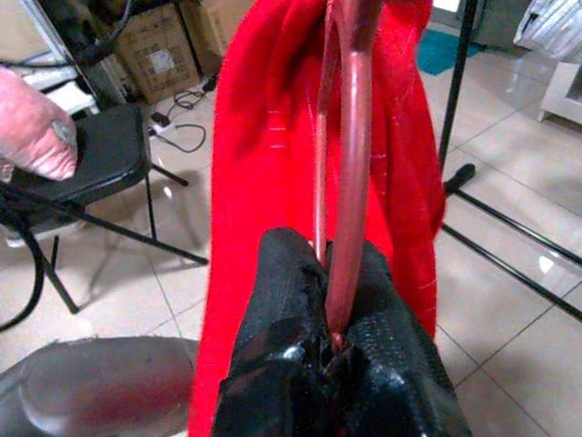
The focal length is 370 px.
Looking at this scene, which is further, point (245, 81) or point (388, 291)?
point (245, 81)

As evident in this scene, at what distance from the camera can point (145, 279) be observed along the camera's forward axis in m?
1.140

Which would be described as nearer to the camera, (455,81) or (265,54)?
(265,54)

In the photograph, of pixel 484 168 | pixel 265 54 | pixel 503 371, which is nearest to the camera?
pixel 265 54

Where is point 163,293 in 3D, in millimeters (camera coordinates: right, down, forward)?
(-378, 237, 1091)

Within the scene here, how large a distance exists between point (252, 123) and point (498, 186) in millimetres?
1180

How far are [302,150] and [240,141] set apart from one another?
25mm

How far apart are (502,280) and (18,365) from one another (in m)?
0.967

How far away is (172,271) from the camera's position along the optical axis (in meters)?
1.141

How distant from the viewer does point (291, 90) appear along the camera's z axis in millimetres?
141

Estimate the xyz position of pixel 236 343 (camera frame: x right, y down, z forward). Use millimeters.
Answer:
(-9, 22, 63)

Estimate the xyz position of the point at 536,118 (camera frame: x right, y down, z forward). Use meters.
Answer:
(0.881, -0.341, 1.303)

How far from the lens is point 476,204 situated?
1.066m

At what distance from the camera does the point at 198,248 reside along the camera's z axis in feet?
3.849

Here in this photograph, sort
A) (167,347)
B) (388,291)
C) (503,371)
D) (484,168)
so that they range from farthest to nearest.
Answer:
(484,168) → (503,371) → (167,347) → (388,291)

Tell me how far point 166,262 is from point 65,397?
91.7cm

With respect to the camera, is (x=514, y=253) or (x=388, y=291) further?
(x=514, y=253)

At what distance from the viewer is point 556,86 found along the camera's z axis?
1182mm

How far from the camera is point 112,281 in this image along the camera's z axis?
1.153 metres

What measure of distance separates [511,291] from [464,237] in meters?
0.175

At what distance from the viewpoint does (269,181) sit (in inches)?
5.58

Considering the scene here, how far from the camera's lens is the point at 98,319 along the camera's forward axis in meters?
1.069
